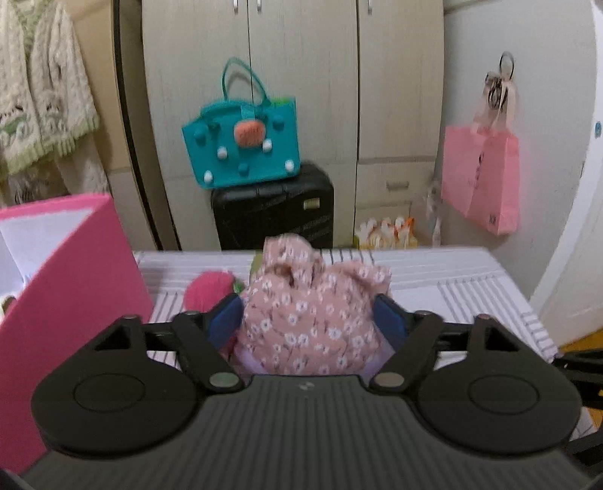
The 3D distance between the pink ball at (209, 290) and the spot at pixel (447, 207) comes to 0.969 m.
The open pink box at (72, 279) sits 0.118 m from the camera.
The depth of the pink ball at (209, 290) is 0.170 m.
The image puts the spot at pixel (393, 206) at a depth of 1.106 m.
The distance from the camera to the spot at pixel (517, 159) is 0.536 m.
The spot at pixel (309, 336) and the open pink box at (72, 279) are 0.137 m apart.
